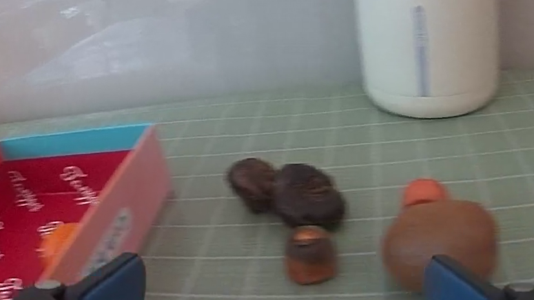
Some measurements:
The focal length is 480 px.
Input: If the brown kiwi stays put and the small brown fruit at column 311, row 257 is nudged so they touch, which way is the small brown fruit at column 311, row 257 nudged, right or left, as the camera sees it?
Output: right
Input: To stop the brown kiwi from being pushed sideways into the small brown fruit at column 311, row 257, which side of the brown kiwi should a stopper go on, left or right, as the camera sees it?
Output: left
